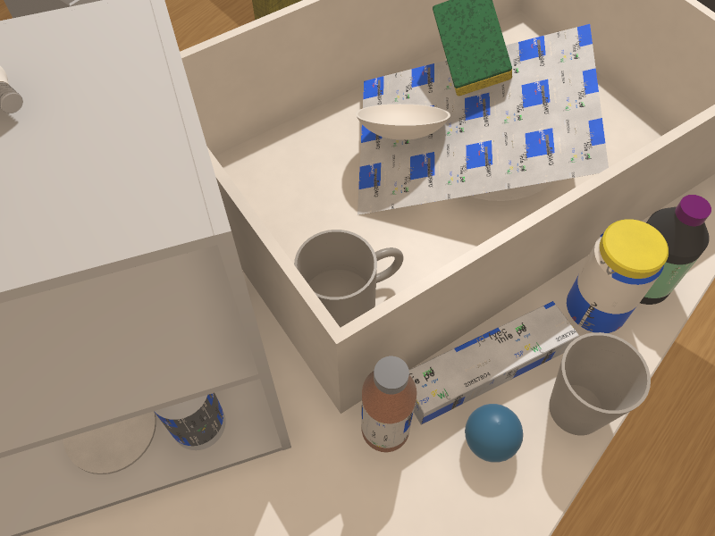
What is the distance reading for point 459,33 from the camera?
813 mm

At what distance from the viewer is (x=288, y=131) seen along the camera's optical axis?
914 mm

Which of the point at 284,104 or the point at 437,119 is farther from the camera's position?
the point at 284,104

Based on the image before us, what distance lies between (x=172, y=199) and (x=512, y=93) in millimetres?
561

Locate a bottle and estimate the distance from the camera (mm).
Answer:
[388, 405], 589 mm

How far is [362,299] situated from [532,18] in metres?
0.595

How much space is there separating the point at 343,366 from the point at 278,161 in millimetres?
371

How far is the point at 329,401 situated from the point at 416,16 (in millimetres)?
539

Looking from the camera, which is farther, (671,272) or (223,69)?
(223,69)

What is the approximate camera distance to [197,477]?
67.1 centimetres

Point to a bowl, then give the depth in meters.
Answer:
(402,117), 0.865 meters

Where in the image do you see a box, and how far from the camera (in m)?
(490,361), 0.700 m

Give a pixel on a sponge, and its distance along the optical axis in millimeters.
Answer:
(473,44), 808 millimeters

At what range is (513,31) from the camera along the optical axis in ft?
3.353

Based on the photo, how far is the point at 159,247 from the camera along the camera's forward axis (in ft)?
1.166

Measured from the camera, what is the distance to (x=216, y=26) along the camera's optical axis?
2.220 m

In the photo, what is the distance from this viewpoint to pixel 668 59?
0.860 m

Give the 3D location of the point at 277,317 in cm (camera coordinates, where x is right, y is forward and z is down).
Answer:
(-8.9, 75.3, 5.5)

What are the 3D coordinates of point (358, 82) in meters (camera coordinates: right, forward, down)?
(0.002, 0.951, -0.262)

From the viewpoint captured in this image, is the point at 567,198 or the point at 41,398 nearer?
the point at 41,398

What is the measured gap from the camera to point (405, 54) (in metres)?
0.964
